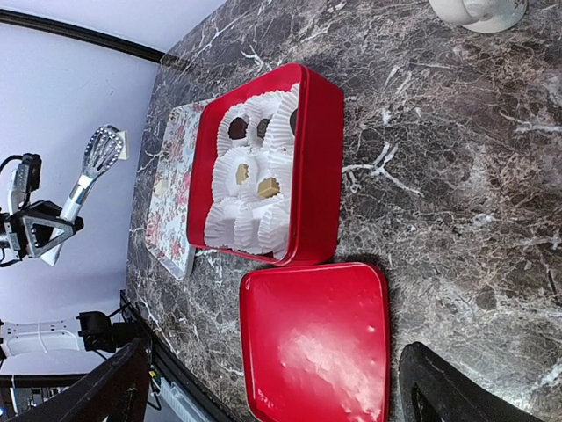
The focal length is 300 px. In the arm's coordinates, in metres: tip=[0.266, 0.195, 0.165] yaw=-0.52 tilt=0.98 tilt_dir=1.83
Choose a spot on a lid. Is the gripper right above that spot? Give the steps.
Lid: pixel (314, 327)
Spot straight below the gripper: (426, 306)
Offset right in the picture ≈ -0.110 m
Offset up in the picture ≈ -0.024 m
Picture right, in the arm's axes = (cos(yaw), sin(yaw)) = (cos(-0.52), sin(-0.52)) = (0.868, -0.497)
Picture up, in the arm's axes = (-sin(yaw), cos(yaw)) = (0.497, 0.868)
Move = offset right × picture right + offset up × picture up = -0.110 × (0.868, -0.497) + (-0.024) × (0.497, 0.868) = (-0.107, 0.034) m
New position = tip + move = (0.266, 0.195) + (-0.107, 0.034) = (0.159, 0.229) m
Distance to move = √((-0.107)² + 0.034²) = 0.112 m
Lined up (within 0.02 m)? 0.112 ≥ 0.02, so no
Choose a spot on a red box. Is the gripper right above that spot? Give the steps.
Red box: pixel (319, 136)
Spot straight below the gripper: (426, 306)
Offset right in the picture ≈ -0.070 m
Offset up in the picture ≈ 0.144 m
Picture right, in the arm's axes = (cos(yaw), sin(yaw)) = (cos(-0.52), sin(-0.52)) = (0.868, -0.497)
Picture up, in the arm's axes = (-sin(yaw), cos(yaw)) = (0.497, 0.868)
Move = offset right × picture right + offset up × picture up = -0.070 × (0.868, -0.497) + 0.144 × (0.497, 0.868) = (0.011, 0.160) m
New position = tip + move = (0.266, 0.195) + (0.011, 0.160) = (0.277, 0.355) m
Distance to move = √(0.011² + 0.160²) = 0.160 m
Lined up (within 0.02 m)? 0.160 ≥ 0.02, so no
